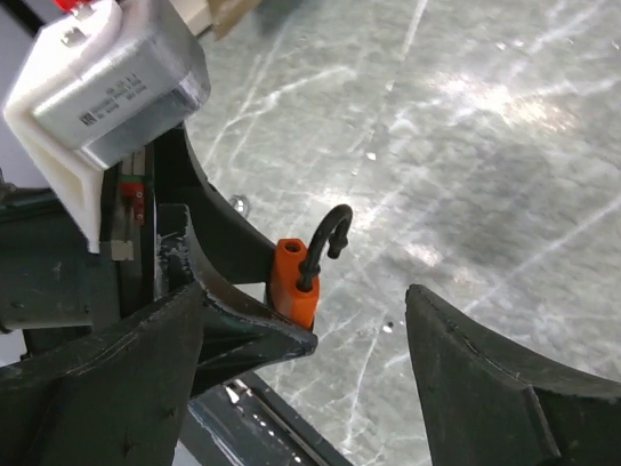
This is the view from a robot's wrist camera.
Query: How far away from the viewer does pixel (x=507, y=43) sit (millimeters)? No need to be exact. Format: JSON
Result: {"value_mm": 298}
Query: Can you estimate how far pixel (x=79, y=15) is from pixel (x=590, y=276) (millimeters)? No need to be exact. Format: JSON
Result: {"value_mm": 300}
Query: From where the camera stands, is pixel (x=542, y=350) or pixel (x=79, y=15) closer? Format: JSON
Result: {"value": "pixel (x=79, y=15)"}
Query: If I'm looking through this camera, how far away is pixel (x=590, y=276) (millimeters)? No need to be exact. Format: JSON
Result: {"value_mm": 279}
